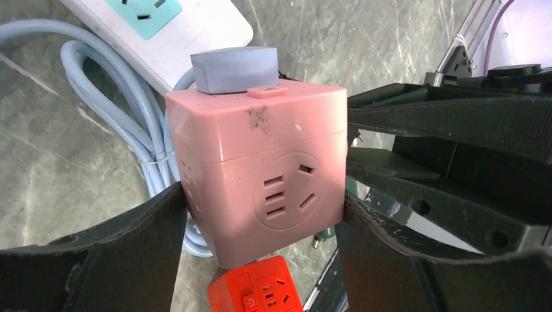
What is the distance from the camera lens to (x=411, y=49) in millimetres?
418

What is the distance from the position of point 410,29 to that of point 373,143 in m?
0.182

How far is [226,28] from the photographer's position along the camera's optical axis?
214 mm

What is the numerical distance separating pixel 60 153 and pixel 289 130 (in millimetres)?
184

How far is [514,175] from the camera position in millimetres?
124

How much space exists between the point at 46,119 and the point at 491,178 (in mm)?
266

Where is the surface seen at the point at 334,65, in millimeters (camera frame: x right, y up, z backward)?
(71, 110, -332)

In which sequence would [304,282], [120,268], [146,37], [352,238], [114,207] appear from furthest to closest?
[304,282] > [114,207] > [146,37] > [352,238] > [120,268]

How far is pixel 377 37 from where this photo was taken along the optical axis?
1.217 feet

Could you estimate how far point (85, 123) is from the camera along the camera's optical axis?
200 millimetres

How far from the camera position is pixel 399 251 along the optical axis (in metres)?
0.069

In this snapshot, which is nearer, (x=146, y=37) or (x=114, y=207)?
(x=146, y=37)

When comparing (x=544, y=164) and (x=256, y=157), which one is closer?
(x=256, y=157)

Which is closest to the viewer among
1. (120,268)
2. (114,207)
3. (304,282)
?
(120,268)

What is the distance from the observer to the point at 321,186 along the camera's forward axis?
11.0cm

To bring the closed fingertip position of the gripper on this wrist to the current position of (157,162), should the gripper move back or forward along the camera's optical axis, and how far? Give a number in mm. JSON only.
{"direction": "forward", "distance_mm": 54}

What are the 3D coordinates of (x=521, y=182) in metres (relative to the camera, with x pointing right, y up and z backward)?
(0.107, -0.011, -0.121)

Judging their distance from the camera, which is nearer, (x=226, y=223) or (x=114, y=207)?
(x=226, y=223)

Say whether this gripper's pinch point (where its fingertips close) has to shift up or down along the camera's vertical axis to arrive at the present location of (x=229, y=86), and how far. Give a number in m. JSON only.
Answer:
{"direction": "up", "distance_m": 0.044}

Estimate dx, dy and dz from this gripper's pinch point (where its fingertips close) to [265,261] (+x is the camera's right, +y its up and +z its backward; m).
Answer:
(-0.002, -0.075, -0.100)

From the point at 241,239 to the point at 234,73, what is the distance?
0.198 feet

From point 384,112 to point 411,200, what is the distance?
0.157 feet

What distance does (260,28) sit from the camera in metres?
0.271

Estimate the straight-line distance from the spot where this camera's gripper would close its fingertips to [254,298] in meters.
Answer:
0.123

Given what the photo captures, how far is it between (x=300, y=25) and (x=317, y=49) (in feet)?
0.109

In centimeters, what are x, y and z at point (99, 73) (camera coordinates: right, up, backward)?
(-12.7, 6.1, -20.2)

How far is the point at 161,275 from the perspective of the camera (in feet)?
0.343
